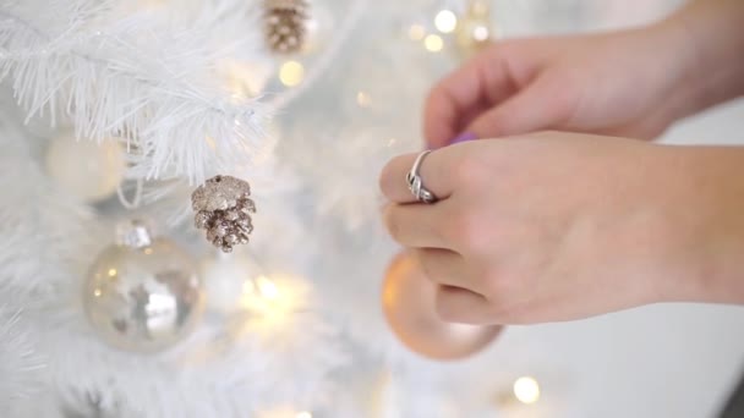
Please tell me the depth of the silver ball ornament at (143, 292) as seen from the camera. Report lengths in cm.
37.1 centimetres

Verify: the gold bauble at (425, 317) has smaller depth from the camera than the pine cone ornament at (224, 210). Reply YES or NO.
NO

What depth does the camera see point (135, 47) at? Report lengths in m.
0.322 metres

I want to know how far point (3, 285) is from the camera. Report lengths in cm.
35.5 centimetres

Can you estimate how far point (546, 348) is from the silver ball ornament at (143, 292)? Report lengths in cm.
27.3 centimetres

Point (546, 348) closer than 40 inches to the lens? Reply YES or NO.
YES

